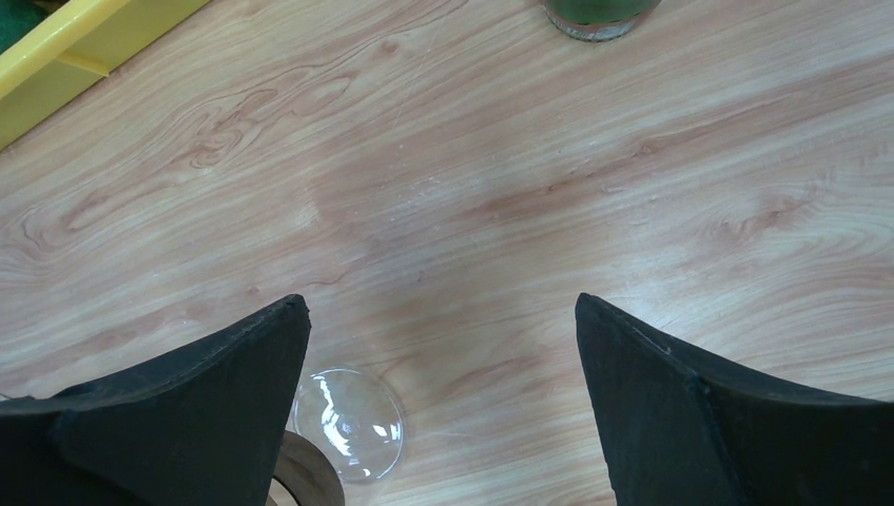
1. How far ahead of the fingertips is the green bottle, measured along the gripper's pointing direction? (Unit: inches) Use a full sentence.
Measured along the approach axis, the fingertips are short of the green bottle by 5.1 inches.
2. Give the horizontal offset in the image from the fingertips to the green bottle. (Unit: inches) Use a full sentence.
The TCP must translate sideways to align with the green bottle, by 2.9 inches to the right.
